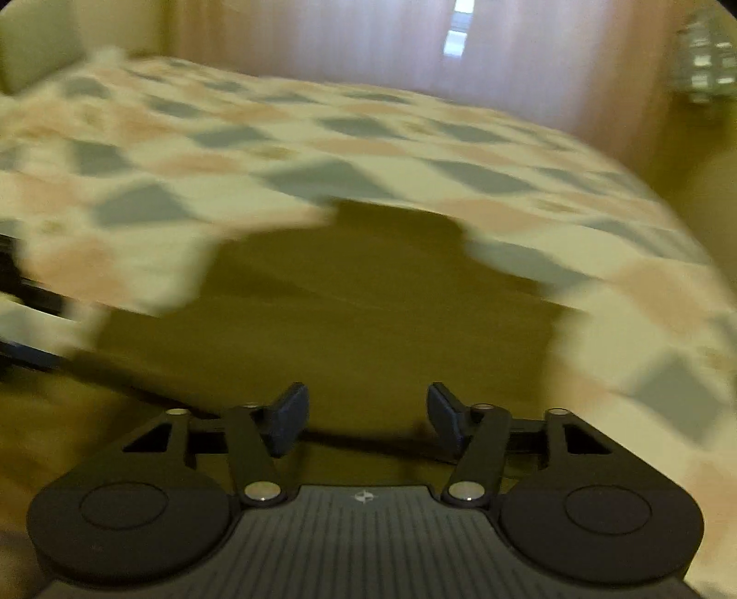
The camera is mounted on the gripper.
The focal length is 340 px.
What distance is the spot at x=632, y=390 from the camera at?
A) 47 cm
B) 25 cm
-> B)
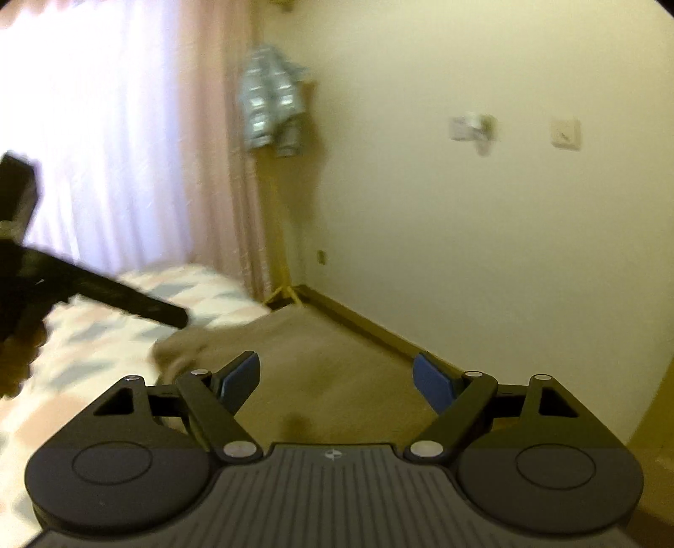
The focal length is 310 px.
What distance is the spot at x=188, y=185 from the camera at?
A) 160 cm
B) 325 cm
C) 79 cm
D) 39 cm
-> A)
